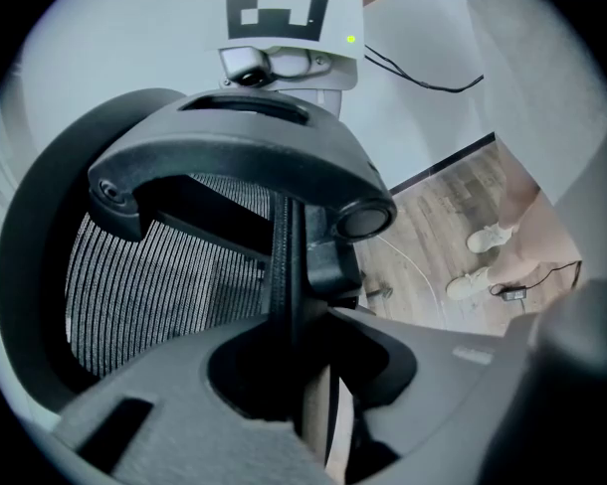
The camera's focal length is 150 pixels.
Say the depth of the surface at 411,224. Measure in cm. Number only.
81.1
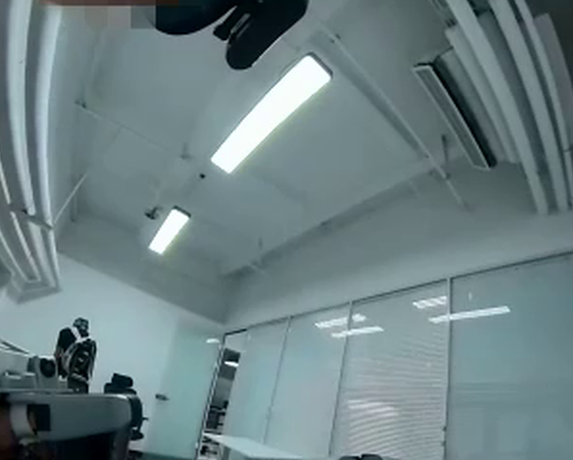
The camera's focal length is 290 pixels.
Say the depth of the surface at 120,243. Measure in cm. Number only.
450.4
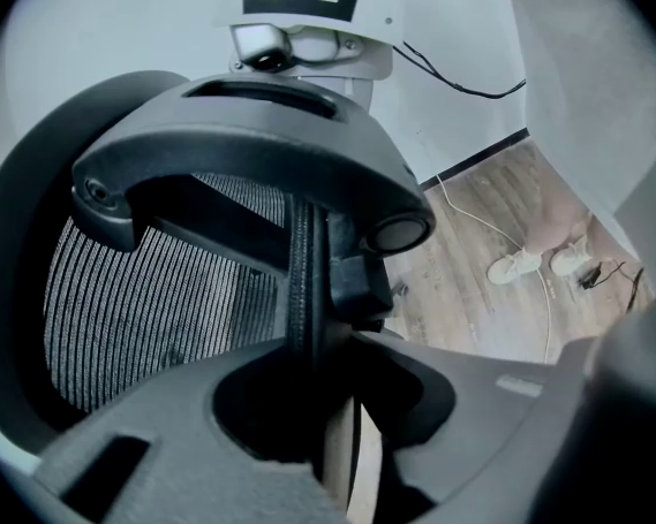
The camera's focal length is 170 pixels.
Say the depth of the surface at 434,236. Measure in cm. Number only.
88.9
